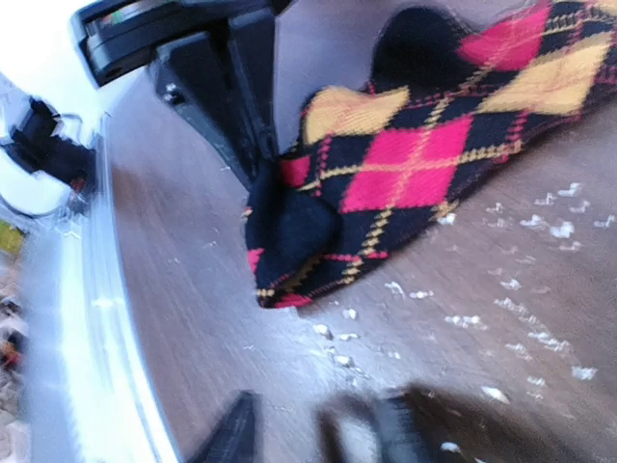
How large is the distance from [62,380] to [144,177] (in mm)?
217

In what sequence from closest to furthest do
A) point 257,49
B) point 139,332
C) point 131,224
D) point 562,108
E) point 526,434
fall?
point 526,434 < point 562,108 < point 257,49 < point 139,332 < point 131,224

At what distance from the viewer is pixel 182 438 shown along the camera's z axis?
133 mm

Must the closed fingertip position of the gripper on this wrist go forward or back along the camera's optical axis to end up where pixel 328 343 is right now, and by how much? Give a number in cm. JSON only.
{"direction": "forward", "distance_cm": 2.5}

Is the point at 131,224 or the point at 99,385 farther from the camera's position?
the point at 131,224

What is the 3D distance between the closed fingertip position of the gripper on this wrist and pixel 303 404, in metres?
0.02

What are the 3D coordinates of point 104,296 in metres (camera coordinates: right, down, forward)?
(-0.174, 0.056, 0.231)

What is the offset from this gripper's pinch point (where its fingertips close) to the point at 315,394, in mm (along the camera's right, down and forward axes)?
(-1, 6, 19)

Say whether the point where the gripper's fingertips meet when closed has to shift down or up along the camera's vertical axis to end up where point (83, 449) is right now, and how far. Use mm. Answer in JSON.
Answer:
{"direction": "down", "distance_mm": 119}

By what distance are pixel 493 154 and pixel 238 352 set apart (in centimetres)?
13.1

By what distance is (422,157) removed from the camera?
115 mm

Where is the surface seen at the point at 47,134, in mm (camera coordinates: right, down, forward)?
(-351, -125, 321)

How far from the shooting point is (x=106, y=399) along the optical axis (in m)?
0.18

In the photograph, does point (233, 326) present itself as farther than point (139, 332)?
No

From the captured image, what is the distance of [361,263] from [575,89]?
0.364 feet

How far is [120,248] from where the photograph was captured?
0.24 m

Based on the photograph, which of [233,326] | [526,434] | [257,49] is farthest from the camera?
[233,326]

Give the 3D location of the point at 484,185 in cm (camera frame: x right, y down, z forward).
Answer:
(6.3, -1.6, 10.8)

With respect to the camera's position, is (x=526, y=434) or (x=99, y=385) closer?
(x=526, y=434)

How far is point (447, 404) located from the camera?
86 millimetres

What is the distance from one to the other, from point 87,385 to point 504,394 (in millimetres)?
279

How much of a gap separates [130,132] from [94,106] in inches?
11.42

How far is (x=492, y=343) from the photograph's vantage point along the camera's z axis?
87 mm

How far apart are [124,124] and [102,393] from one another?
364 millimetres

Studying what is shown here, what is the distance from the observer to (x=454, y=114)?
0.11 m

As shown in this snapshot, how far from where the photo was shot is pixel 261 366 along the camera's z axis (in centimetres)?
12.8

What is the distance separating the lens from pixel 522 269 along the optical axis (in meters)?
0.09
